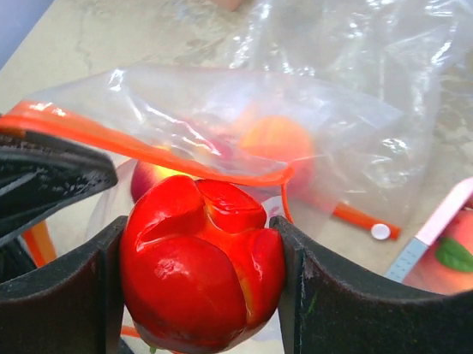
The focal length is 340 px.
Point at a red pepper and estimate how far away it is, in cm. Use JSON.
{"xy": [203, 264], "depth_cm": 10.3}
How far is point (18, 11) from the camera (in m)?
0.547
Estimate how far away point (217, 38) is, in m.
0.427
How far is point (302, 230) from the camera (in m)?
0.348
